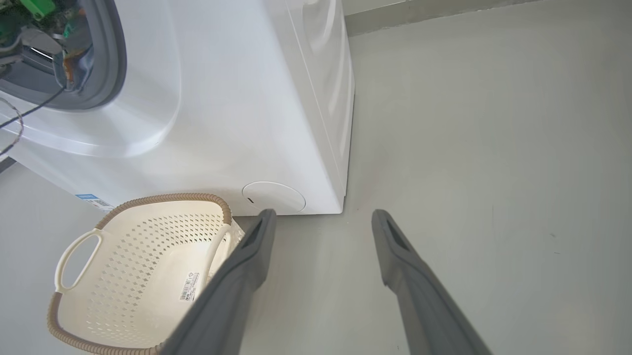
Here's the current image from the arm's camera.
[INFO] nearest to cam (the surface at (496, 294)|the surface at (428, 193)): surface at (496, 294)
[INFO] the surface at (99, 342) z-depth (centimetres): 33.1
[INFO] the surface at (424, 63) depth from viewpoint (centimetres): 63.9
[INFO] camera range to the surface at (384, 316) (centimetres): 33.3
[INFO] the surface at (252, 42) range from camera (centimetres): 19.8
[INFO] the surface at (424, 63) ↔ the surface at (428, 193) distance (centimetres): 40.7
[INFO] camera depth of the surface at (220, 68) (centimetres): 22.2
